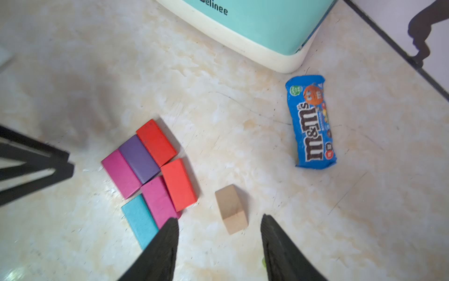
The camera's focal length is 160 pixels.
From the lens, the tan wedge seen at x=232, y=209 is about 203 mm away.
For the tan wedge seen at x=232, y=209, the width is 32 mm.
